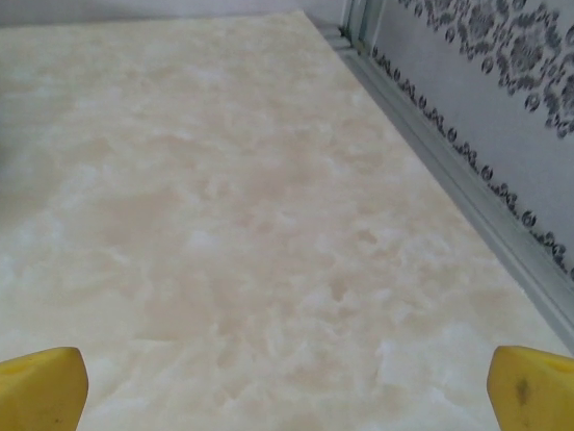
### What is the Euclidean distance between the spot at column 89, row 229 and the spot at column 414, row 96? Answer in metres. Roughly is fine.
approx 0.37 metres

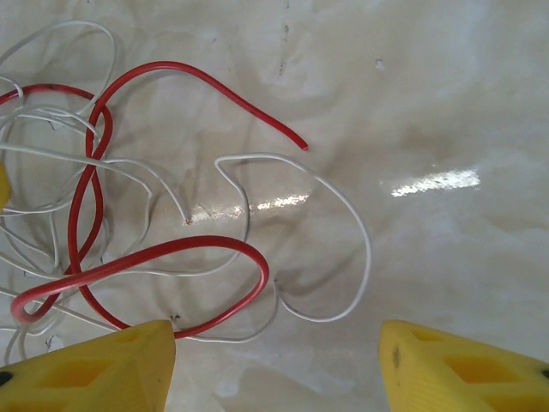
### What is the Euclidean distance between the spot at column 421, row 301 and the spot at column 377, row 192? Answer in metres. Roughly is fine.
approx 0.05 metres

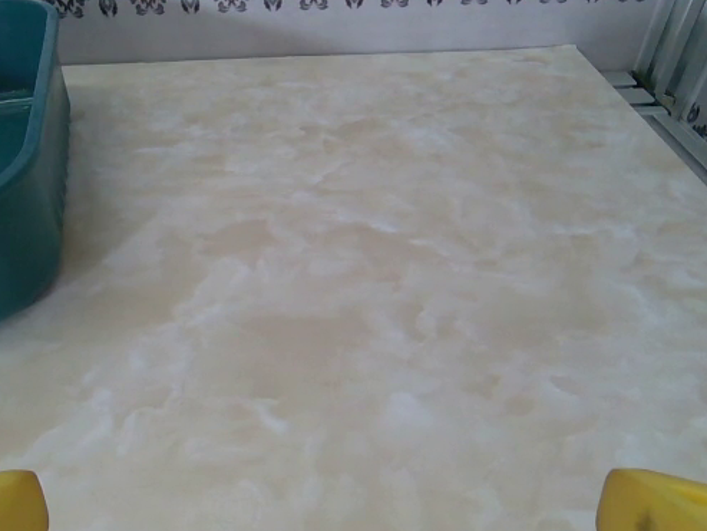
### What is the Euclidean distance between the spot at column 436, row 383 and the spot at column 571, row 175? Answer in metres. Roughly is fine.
approx 0.17 metres

